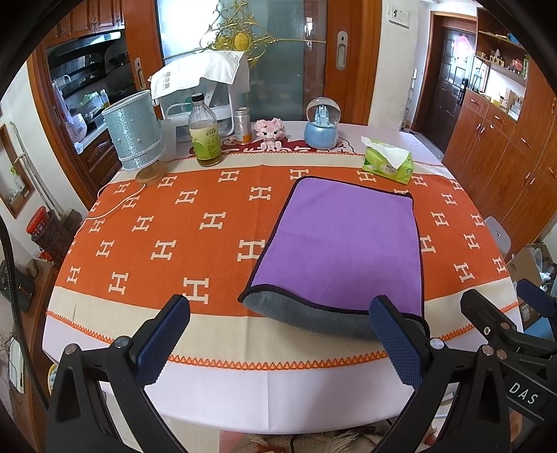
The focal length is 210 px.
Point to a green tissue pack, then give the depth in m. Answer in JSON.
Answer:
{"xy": [388, 161], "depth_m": 0.452}

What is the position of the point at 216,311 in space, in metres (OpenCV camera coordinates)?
(-0.091, 0.113, 0.302)

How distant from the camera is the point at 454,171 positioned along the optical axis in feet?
5.216

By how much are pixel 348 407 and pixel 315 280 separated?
204 millimetres

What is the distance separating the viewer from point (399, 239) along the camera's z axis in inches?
14.63

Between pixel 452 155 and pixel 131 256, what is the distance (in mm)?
2627

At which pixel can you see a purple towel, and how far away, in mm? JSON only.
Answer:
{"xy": [343, 244], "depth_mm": 370}

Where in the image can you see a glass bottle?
(205,132)

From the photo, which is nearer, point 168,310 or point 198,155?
point 168,310

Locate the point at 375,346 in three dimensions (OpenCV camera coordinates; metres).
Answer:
(0.144, 0.161, 0.260)

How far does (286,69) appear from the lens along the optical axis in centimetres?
62.4

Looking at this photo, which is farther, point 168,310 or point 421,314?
point 421,314

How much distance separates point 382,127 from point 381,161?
432mm

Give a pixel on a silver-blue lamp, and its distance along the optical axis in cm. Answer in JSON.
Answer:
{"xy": [134, 136], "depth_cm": 38.4}

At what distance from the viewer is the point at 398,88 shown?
593mm

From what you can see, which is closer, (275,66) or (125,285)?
(125,285)

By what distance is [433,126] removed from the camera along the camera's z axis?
2.221 metres

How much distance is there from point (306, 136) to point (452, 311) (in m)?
0.577

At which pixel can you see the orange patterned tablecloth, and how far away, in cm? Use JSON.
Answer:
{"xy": [195, 223], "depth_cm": 41.5}

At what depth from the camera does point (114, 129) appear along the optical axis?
348 mm

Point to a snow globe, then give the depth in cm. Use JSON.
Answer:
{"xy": [321, 122], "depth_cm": 53.7}

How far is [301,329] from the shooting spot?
11.21 inches

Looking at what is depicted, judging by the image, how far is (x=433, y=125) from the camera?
2.212 m
